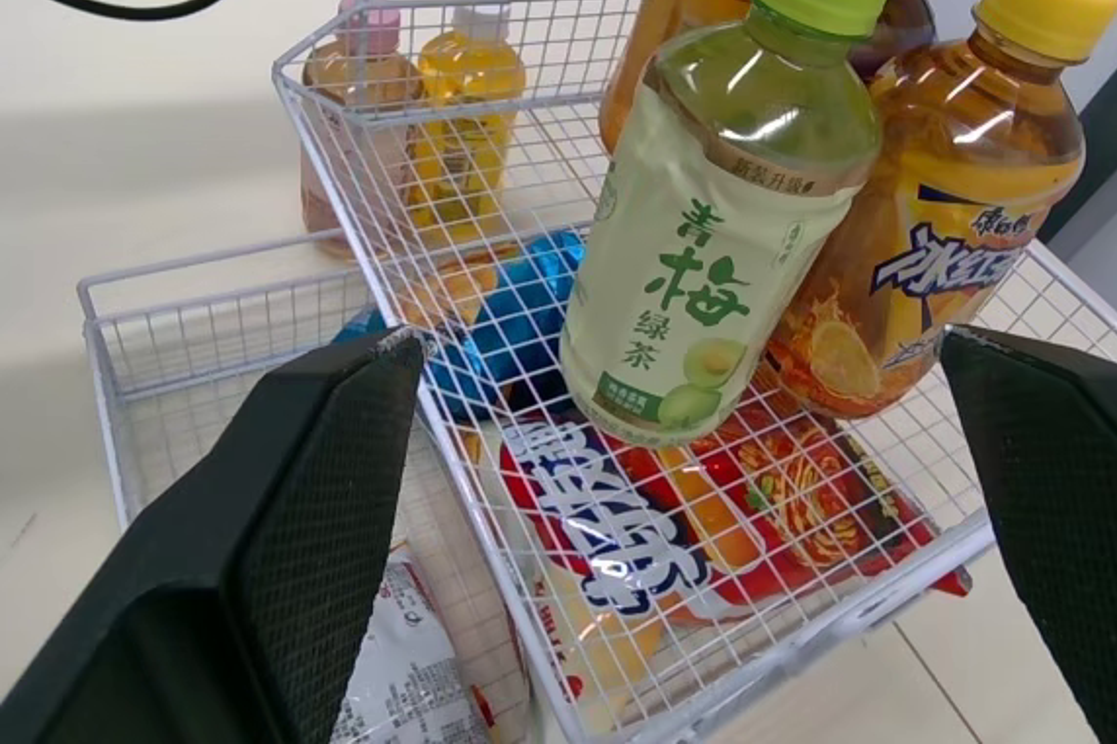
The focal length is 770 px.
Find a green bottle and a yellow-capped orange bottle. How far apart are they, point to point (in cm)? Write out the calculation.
Green bottle: at (715, 225), depth ≈ 17.6 cm
Yellow-capped orange bottle: at (948, 237), depth ≈ 19.8 cm
Offset across the image ≈ 6.3 cm
Depth offset = 19.8 - 17.6 = 2.2 cm
Total distance = sqrt(offset across the image^2 + depth offset^2) = sqrt(6.3^2 + 2.2^2) = 6.7 cm
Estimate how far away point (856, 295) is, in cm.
22.1
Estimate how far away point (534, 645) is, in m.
0.169
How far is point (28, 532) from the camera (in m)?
0.303
